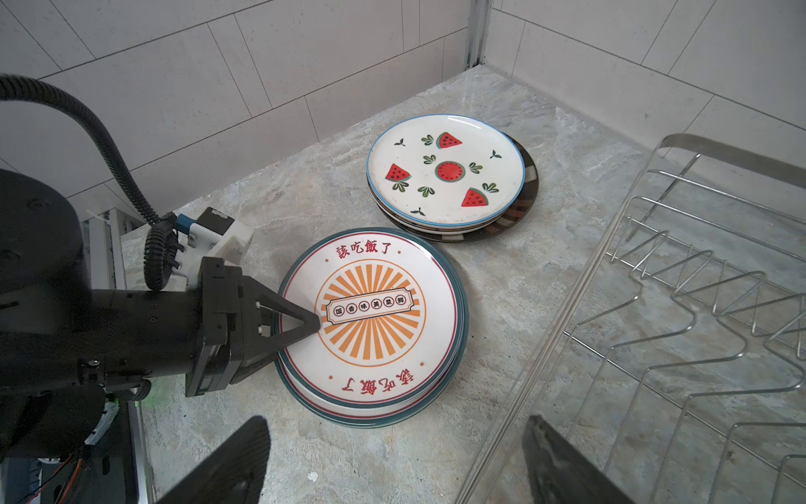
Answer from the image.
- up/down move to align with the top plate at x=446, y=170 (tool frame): Up by 2.9 cm.
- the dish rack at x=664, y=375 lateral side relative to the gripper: Right.
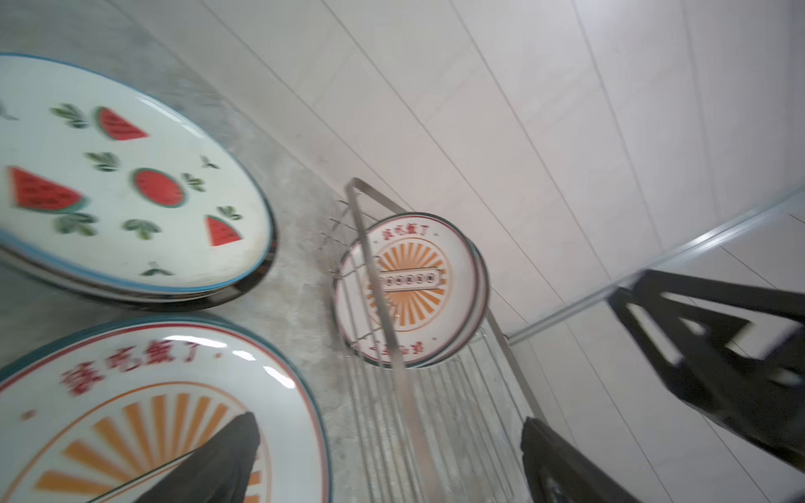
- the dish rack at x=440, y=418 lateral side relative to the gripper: Right.
